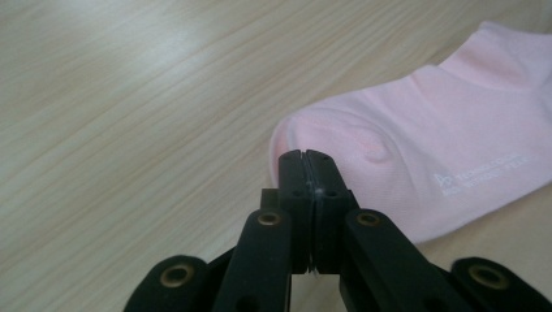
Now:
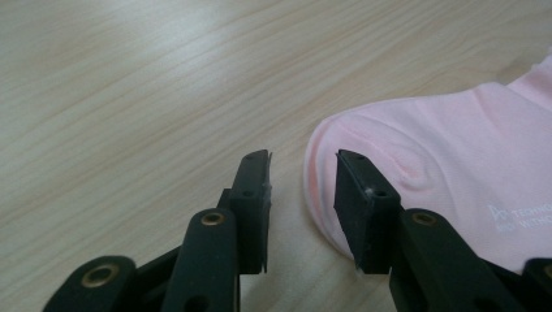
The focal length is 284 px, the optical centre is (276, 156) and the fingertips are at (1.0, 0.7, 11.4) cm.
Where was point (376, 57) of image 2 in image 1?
[346, 73]
